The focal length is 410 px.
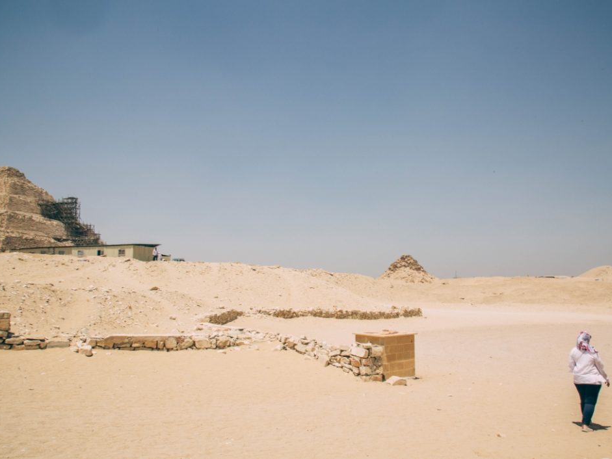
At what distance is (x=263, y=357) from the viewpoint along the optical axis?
11314 mm

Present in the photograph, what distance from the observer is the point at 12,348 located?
1037cm

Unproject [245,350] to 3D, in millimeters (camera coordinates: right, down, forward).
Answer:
(-1775, 3562, 12120)

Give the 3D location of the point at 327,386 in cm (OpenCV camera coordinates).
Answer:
(47, 344, 896)

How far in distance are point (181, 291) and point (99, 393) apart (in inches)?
785

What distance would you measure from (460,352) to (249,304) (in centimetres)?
1508

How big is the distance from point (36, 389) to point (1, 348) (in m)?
3.79

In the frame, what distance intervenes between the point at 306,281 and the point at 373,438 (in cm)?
2739

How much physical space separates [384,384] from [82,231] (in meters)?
70.3

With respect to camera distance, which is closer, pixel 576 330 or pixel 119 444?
pixel 119 444

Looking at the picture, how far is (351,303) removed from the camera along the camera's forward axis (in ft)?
94.8

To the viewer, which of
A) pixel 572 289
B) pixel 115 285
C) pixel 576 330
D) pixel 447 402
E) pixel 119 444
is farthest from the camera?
pixel 572 289

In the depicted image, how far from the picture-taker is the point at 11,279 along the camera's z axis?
2287 centimetres

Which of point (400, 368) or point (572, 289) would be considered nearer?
point (400, 368)

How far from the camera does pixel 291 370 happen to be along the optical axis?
1010 centimetres

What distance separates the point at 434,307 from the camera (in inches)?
1474

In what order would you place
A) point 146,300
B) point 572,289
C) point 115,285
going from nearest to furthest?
point 146,300, point 115,285, point 572,289

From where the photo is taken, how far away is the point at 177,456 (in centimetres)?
509

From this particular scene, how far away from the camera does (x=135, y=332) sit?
14.0 meters

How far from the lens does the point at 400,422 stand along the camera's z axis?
21.7 feet

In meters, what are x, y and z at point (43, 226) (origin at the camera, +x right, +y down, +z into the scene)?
(-38.82, -0.40, 61.65)

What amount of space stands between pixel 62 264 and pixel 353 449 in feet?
94.0

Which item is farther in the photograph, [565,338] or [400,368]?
[565,338]
